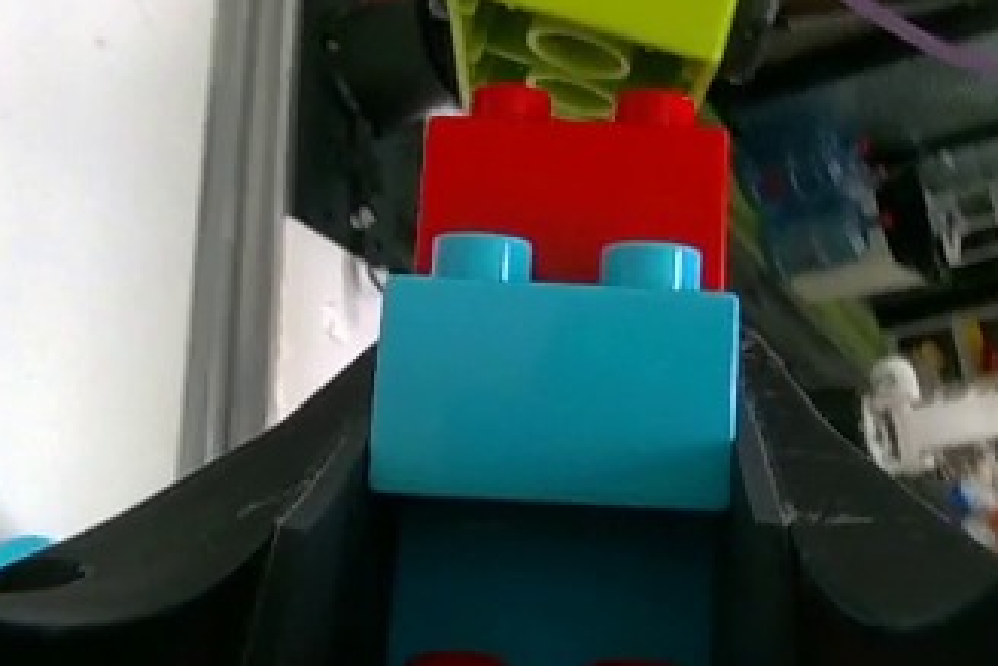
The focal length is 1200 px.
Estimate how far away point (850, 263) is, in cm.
438.1
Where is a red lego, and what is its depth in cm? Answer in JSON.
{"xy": [530, 174], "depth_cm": 12.5}
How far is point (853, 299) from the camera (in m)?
4.953
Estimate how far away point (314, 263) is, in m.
0.549
